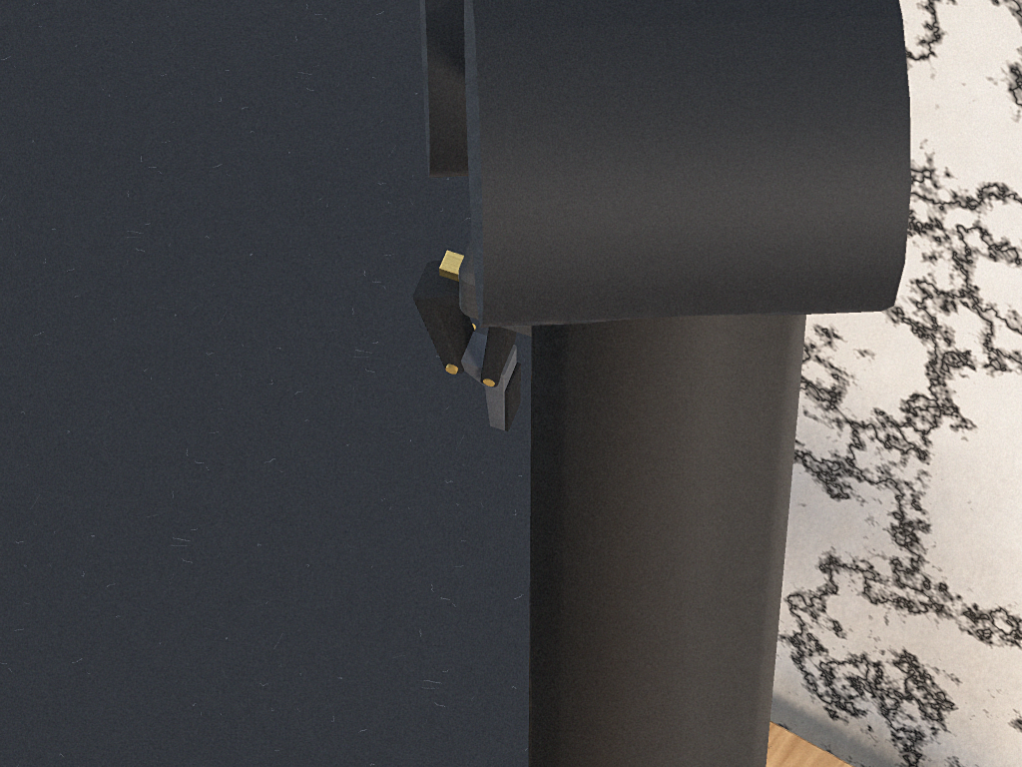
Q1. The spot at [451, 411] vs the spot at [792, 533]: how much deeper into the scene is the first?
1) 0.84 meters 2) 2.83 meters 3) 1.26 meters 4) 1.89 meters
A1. 3) 1.26 meters

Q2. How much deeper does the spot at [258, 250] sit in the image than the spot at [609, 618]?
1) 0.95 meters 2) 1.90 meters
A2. 2) 1.90 meters

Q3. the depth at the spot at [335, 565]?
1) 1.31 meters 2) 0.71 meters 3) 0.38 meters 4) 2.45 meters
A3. 4) 2.45 meters

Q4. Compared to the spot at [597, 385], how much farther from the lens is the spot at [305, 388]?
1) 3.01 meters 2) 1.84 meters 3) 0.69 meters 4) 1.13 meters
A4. 2) 1.84 meters

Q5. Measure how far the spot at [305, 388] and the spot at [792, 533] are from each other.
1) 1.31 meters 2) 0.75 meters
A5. 1) 1.31 meters

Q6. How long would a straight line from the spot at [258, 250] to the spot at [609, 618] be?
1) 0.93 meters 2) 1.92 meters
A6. 2) 1.92 meters

